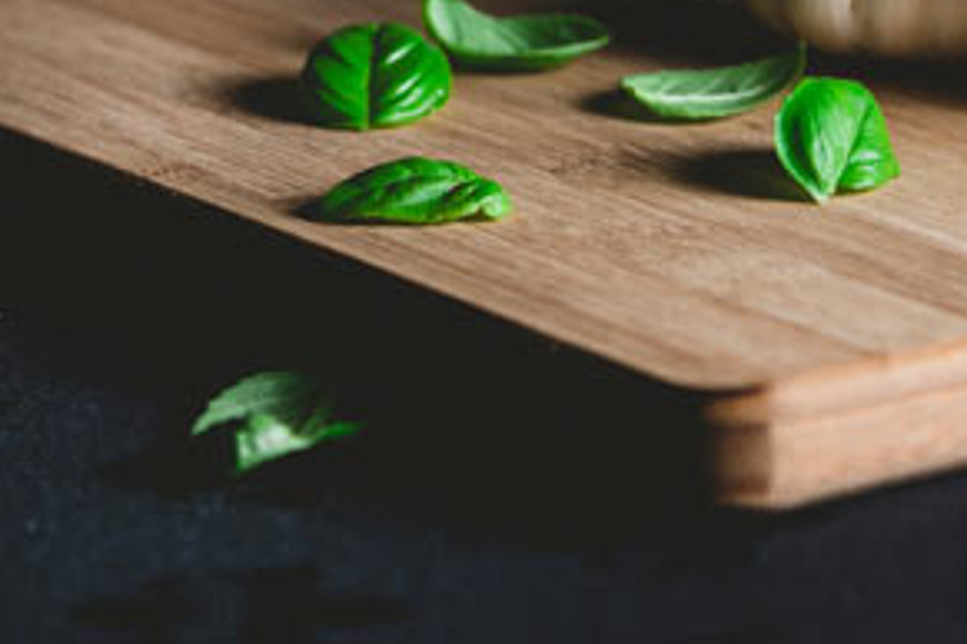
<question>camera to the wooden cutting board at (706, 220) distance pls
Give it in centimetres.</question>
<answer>~79.1 cm</answer>
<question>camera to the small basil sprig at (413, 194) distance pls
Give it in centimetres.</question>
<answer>~78.3 cm</answer>
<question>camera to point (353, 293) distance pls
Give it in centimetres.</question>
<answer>~77.1 cm</answer>
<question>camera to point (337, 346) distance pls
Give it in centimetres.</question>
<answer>~77.9 cm</answer>
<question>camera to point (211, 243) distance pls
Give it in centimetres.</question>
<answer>~80.3 cm</answer>
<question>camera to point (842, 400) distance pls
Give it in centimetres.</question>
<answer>~72.0 cm</answer>
